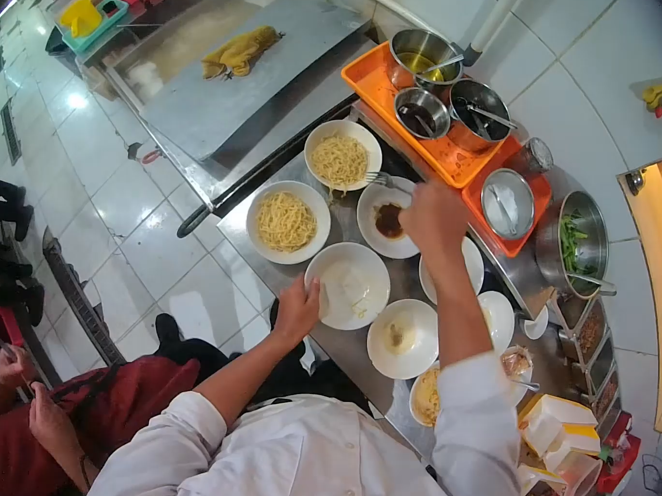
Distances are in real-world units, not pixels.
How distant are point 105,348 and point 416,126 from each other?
1.774 meters

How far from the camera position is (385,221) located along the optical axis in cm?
61.9

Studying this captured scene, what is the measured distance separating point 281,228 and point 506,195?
46.5 cm

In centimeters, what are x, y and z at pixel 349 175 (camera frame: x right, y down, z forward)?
(4.0, -14.6, 59.4)

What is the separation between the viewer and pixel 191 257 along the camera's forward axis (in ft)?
4.607

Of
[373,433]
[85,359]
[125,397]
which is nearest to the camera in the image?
[373,433]

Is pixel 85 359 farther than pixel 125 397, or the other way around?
pixel 85 359

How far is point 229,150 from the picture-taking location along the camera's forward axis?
59.2 cm

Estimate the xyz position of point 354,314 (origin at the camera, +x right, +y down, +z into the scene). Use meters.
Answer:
(0.046, 0.126, 0.563)

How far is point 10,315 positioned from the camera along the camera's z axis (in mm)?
1028

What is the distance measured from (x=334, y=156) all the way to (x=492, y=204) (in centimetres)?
33.5

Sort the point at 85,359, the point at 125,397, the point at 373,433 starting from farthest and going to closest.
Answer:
the point at 85,359 → the point at 125,397 → the point at 373,433

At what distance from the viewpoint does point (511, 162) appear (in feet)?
1.764

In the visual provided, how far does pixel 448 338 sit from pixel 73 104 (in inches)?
105.07

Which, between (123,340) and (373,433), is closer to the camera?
(373,433)

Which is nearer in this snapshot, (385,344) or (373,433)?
(373,433)

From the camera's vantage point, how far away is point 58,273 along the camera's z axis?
126.0cm

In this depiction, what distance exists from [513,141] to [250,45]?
2.008 ft

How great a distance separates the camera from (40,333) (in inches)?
45.03

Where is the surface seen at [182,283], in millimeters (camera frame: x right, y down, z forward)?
(-749, 183, 1377)

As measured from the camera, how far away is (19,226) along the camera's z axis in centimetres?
125.8

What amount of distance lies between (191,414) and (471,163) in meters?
0.658

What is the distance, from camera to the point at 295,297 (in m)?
0.503
